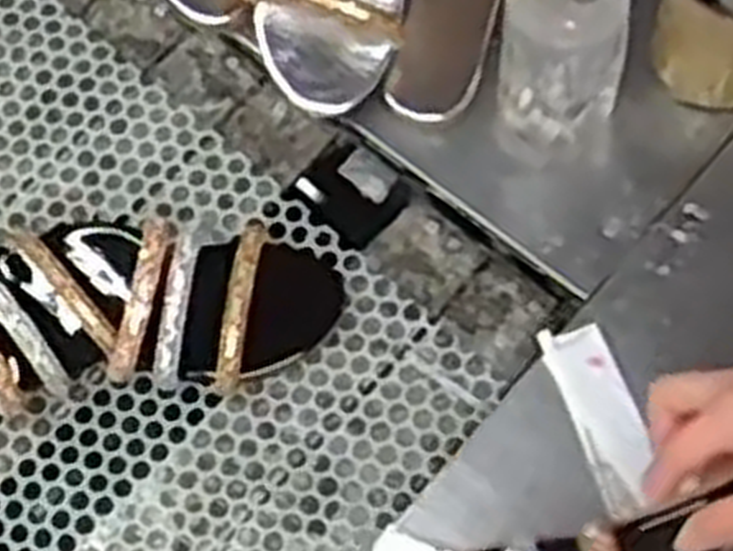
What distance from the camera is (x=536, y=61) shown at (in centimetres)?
69.6

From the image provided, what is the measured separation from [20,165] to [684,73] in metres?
0.427

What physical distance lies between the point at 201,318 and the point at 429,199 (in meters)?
0.162

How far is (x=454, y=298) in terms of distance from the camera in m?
0.798

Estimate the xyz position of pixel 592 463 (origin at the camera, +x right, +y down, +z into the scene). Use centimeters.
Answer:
(12.8, 10.6, 72.1)

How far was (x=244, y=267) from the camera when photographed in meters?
0.767

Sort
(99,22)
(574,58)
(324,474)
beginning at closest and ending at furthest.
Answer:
1. (574,58)
2. (324,474)
3. (99,22)

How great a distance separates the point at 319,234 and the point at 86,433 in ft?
0.617

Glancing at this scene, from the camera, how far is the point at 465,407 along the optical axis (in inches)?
30.36

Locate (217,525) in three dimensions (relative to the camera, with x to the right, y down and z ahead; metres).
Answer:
(-0.087, 0.147, 0.755)

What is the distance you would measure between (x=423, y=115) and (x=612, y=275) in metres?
0.152

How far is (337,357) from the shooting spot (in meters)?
0.786

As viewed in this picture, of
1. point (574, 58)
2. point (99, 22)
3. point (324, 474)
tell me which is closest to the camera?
point (574, 58)

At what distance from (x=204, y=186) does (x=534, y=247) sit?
218 mm

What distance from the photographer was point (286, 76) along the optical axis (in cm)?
79.7

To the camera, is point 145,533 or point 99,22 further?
point 99,22

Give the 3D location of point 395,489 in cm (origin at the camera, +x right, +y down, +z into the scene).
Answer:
(1.7, 12.6, 75.6)

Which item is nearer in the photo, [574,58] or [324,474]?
[574,58]

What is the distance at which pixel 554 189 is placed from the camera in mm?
783

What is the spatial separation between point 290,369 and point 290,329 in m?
0.025

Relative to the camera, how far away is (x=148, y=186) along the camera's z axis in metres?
0.834

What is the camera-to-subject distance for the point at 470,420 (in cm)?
76.9
